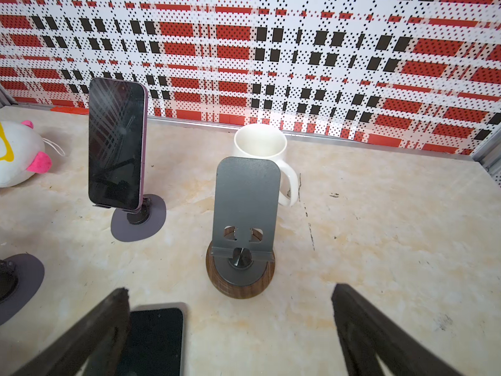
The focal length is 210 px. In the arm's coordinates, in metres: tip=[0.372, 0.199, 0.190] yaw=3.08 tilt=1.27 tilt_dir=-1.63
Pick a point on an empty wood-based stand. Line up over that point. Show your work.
Empty wood-based stand: pixel (240, 228)
Spot straight below the gripper: (230, 368)
Gap right in the image ≈ 0.012 m
Gap up in the image ≈ 0.100 m
Image right, in the arm's axes = (cos(yaw), sin(yaw)) = (cos(3.08), sin(3.08)) = (-0.998, 0.062)
Image up, in the arm's axes = (-sin(yaw), cos(yaw)) = (-0.062, -0.998)
Move = gap right * image right + gap up * image up = 0.012 * (-0.998, 0.062) + 0.100 * (-0.062, -0.998) = (-0.018, -0.099) m
Goal = tip + move = (0.372, 0.199) + (-0.018, -0.099) = (0.354, 0.100) m
Distance to move = sqrt((-0.018)^2 + (-0.099)^2) = 0.101 m
Lined up before the move (within 0.02 m)? 0.101 >= 0.02, so no
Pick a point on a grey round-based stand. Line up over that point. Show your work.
Grey round-based stand: pixel (138, 224)
Spot straight below the gripper: (230, 368)
Gap right in the image ≈ -0.140 m
Gap up in the image ≈ 0.160 m
Image right, in the arm's axes = (cos(yaw), sin(yaw)) = (cos(3.08), sin(3.08)) = (-0.998, 0.062)
Image up, in the arm's axes = (-sin(yaw), cos(yaw)) = (-0.062, -0.998)
Move = gap right * image right + gap up * image up = -0.140 * (-0.998, 0.062) + 0.160 * (-0.062, -0.998) = (0.130, -0.168) m
Goal = tip + move = (0.372, 0.199) + (0.130, -0.168) = (0.502, 0.031) m
Distance to move = sqrt(0.130^2 + (-0.168)^2) = 0.212 m
Lined up before the move (within 0.02 m)? 0.212 >= 0.02, so no
